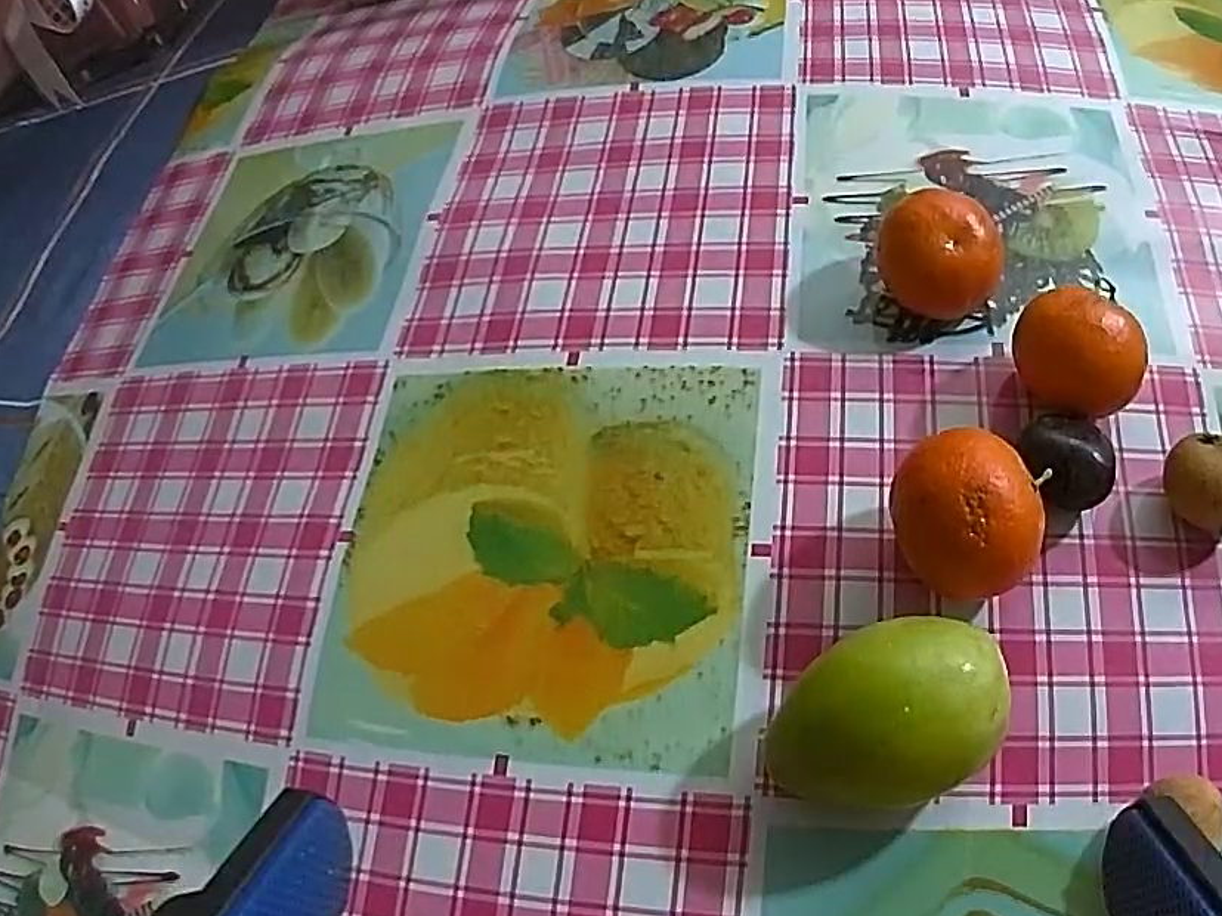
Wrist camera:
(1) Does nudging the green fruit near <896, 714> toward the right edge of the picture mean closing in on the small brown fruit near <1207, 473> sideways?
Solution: yes
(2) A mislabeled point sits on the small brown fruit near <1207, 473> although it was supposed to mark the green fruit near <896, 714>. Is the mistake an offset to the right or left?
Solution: right
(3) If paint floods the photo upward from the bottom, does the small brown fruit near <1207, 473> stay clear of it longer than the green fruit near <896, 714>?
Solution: yes
